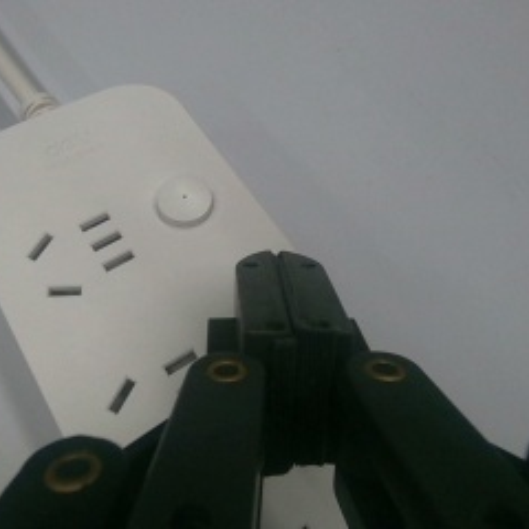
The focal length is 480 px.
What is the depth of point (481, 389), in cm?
14.0
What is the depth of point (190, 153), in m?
0.132
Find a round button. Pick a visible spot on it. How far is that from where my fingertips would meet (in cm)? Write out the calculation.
Where the fingertips would meet: pixel (259, 292), depth ~ 11.2 cm
Round button: pixel (184, 203), depth ~ 12.2 cm
Ahead = object depth - fingertip depth = 12.2 - 11.2 = 1.0 cm
Right of the fingertips ~ -1.8 cm
Down from the fingertips ~ -2.2 cm
Distance = sqrt(ahead**2 + right**2 + down**2) = sqrt(1.0**2 + (-1.8)**2 + (-2.2)**2) = 3.0 cm
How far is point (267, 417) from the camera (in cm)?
7.0
